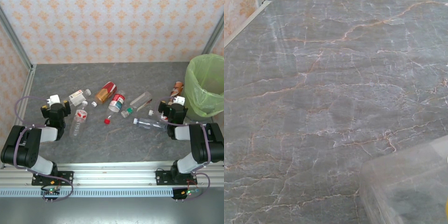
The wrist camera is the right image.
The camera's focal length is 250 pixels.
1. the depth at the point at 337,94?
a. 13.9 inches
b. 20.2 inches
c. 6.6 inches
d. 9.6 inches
d
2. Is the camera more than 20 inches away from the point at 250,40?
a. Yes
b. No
b
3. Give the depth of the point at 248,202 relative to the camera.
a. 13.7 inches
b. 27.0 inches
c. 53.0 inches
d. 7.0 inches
d
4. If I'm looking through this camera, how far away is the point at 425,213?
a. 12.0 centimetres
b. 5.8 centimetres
a
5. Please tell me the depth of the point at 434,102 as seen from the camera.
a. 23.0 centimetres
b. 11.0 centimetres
a
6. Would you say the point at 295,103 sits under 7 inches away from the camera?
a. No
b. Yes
a
